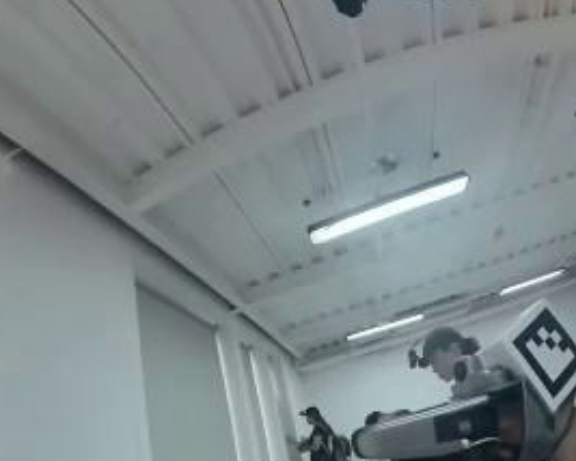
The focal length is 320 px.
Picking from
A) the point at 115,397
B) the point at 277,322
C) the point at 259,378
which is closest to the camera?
the point at 115,397

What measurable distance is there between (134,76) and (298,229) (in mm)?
1458

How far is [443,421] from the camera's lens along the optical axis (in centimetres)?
20.4

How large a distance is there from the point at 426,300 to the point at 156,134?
322.7 centimetres

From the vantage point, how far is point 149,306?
1.847 m

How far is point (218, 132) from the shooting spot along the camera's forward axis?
1623 millimetres

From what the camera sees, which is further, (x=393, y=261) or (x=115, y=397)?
(x=393, y=261)

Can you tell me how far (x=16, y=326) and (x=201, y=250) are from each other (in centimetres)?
151.4

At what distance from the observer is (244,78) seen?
149.1 centimetres

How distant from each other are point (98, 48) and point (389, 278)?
10.040ft

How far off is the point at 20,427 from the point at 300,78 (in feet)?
5.885

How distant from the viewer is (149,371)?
152.6cm

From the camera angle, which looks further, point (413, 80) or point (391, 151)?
point (391, 151)

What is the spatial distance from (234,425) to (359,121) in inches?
85.25

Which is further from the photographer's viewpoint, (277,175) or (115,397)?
(277,175)

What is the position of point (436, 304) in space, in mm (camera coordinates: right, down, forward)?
(1771, 783, 3787)

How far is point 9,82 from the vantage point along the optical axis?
105.8 centimetres

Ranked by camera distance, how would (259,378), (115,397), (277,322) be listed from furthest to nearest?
(277,322) > (259,378) > (115,397)

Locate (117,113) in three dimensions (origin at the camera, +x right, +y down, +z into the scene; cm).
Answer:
(-72.6, -57.3, 138.2)

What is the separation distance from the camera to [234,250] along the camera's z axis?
7.892 ft

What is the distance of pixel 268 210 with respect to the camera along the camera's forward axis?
7.144 feet

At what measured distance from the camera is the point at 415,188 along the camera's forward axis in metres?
1.959

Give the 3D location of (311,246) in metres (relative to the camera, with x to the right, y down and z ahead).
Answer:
(0.185, 0.122, 2.616)
